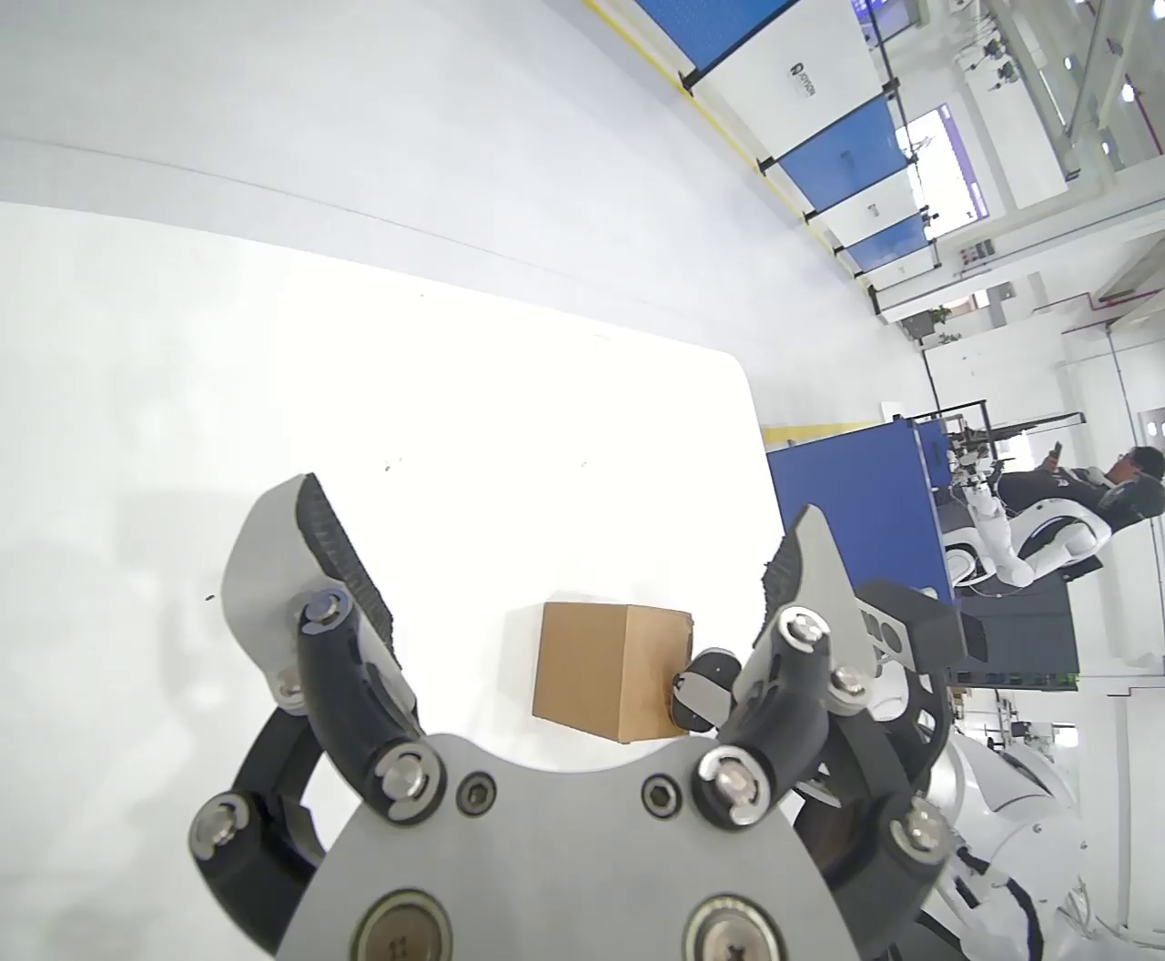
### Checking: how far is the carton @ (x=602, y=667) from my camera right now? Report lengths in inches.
About 10.8 inches.

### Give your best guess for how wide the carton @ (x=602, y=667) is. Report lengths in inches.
About 3.7 inches.

